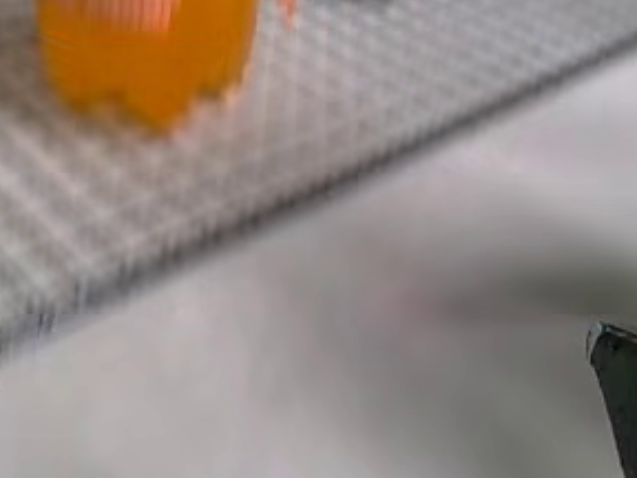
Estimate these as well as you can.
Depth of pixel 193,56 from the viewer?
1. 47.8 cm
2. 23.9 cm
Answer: 2. 23.9 cm
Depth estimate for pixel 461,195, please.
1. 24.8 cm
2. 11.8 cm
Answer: 1. 24.8 cm
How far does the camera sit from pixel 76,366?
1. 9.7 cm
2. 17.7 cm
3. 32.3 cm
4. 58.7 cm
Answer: 2. 17.7 cm
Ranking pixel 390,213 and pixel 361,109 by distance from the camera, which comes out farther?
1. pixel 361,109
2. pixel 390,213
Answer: 1. pixel 361,109
